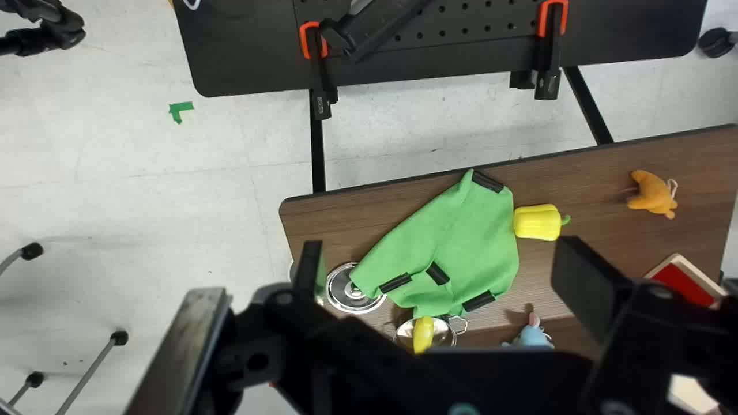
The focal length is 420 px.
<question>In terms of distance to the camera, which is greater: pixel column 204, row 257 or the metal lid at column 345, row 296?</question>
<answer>Pixel column 204, row 257 is more distant.</answer>
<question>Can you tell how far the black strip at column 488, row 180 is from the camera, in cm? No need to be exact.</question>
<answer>62cm or so.</answer>
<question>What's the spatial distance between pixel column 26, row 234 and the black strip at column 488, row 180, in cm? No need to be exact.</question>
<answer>About 175cm apart.</answer>
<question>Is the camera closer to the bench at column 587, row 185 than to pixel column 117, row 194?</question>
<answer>yes</answer>
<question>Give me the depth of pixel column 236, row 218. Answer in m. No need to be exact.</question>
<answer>1.53m, roughly.</answer>
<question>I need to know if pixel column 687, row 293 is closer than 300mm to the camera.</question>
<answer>no</answer>
